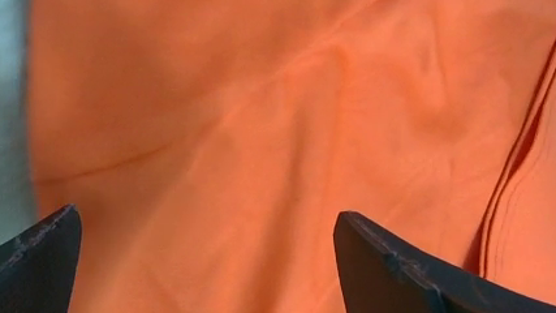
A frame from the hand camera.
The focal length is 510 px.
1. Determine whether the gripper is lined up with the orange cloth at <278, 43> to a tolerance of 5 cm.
Yes.
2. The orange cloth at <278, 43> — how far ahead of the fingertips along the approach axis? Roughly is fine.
About 0.07 m.
